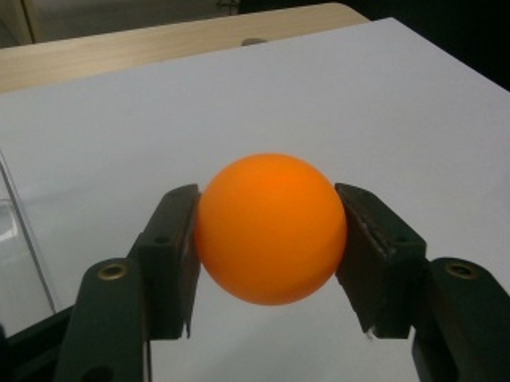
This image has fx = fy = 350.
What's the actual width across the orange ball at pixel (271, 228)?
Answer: ~3.6cm
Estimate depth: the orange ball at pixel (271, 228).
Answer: ~6.8cm
